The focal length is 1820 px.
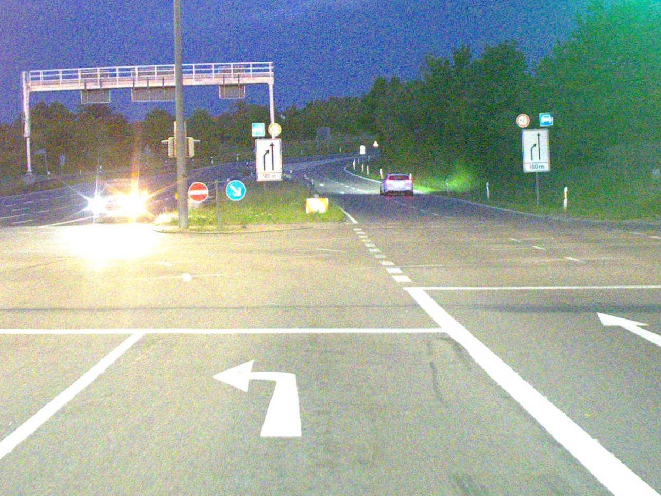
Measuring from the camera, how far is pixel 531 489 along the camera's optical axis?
380 inches

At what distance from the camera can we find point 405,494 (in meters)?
9.38

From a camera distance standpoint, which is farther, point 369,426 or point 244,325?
point 244,325

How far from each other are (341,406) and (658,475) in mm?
3500

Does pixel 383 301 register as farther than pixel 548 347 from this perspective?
Yes

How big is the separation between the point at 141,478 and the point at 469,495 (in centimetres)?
182

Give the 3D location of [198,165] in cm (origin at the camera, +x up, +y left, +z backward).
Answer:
(257, 412, -5707)

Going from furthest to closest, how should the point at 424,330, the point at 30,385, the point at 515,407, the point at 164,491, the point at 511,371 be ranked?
the point at 424,330 → the point at 511,371 → the point at 30,385 → the point at 515,407 → the point at 164,491

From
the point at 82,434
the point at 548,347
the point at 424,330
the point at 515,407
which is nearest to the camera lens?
the point at 82,434

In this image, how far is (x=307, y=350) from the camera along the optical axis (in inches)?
688

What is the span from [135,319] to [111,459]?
1085cm

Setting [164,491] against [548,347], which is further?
[548,347]

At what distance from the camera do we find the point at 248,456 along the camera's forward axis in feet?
35.2

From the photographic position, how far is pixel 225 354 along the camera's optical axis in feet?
56.7

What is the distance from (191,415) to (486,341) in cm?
622

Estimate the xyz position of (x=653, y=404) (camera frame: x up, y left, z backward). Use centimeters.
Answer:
(-114, -238, -1342)

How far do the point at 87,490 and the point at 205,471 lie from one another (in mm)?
848

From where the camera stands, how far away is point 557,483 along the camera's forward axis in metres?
9.69

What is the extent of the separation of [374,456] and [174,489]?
1631 millimetres

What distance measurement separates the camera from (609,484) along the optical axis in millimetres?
9671

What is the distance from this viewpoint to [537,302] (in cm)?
2415

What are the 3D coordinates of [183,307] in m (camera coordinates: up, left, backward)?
(-0.76, 1.88, -23.27)

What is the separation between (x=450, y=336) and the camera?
19038 millimetres
